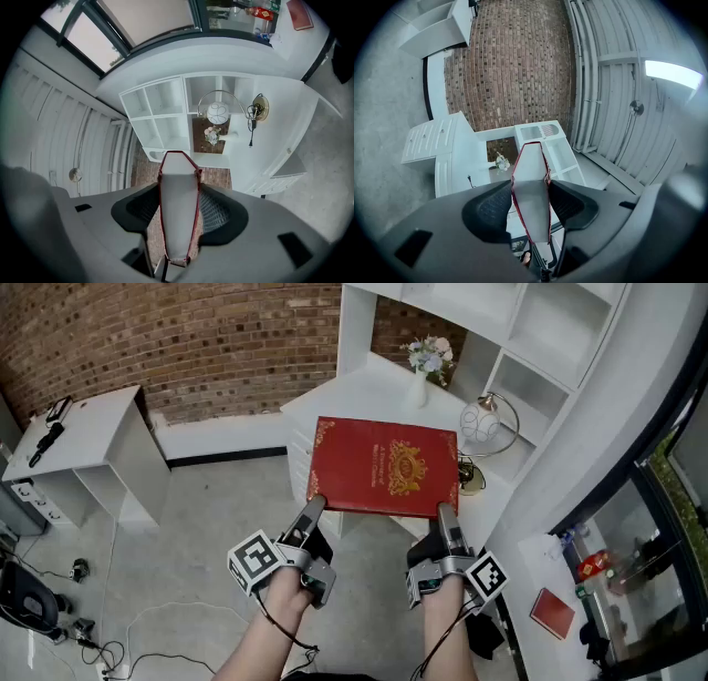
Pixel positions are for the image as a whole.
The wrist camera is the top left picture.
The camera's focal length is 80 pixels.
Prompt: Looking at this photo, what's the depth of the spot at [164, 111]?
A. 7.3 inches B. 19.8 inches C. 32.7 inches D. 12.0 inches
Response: C.

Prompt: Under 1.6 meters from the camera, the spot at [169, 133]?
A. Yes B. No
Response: A.

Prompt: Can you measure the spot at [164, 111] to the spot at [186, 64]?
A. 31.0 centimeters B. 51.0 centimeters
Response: B.

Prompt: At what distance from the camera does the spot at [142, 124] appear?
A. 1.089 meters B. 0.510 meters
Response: A.

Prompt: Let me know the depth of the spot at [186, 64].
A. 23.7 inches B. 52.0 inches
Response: A.

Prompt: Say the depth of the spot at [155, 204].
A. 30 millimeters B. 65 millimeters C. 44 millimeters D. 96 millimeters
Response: D.

